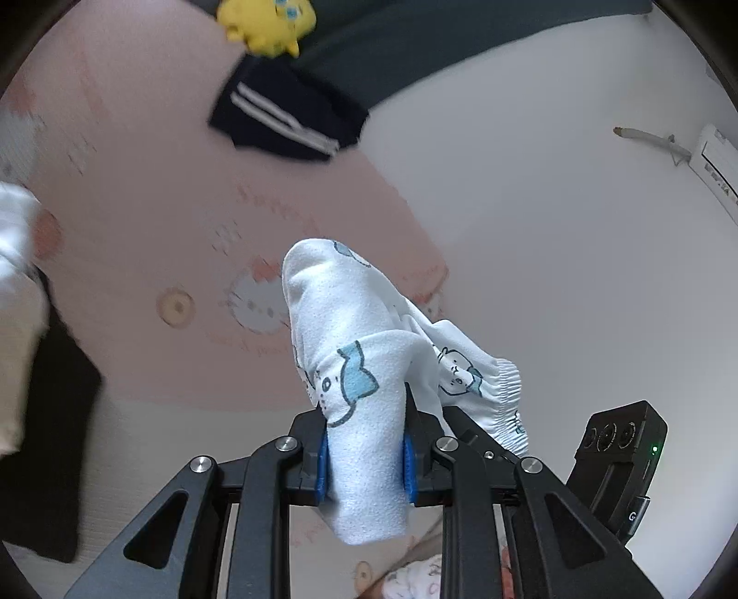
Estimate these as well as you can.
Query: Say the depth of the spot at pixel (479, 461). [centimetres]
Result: The depth is 6.4 centimetres.
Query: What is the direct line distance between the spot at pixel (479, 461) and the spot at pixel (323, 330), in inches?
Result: My estimate is 2.6 inches.
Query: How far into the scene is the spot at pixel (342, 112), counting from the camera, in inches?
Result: The depth is 17.3 inches.
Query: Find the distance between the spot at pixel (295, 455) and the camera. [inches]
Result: Roughly 2.8 inches from the viewpoint.
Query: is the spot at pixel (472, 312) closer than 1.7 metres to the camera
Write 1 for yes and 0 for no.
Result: 1
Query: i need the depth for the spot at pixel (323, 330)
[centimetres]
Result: 9.9 centimetres or so.
